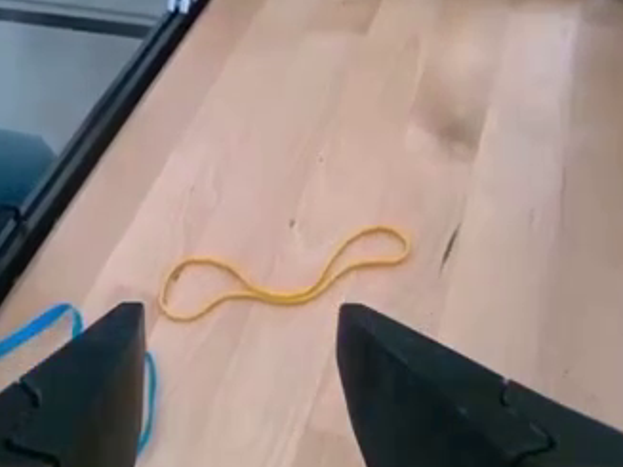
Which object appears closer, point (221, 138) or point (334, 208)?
point (334, 208)

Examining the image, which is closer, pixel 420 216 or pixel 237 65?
pixel 420 216

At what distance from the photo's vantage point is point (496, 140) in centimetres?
41.4

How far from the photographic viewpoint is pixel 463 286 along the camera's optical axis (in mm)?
347

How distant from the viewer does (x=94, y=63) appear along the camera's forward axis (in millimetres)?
1810

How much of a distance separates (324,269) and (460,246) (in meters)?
0.075

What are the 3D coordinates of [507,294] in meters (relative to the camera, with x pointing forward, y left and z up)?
(0.345, -0.099, -0.031)

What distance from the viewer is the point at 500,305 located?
0.340 m

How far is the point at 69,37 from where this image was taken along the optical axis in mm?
1907

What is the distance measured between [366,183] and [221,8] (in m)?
0.229

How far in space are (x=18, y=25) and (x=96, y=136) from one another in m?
1.871

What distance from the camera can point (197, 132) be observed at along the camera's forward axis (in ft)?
1.388

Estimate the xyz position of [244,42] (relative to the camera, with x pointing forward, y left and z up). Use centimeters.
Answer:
(48.5, 5.3, 15.0)

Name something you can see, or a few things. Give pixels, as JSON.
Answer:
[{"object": "yellow band", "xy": [286, 300]}]

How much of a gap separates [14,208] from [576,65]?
0.386m

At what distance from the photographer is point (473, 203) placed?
0.382m

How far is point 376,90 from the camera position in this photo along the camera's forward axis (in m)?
0.445

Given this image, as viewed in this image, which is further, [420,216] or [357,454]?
[420,216]
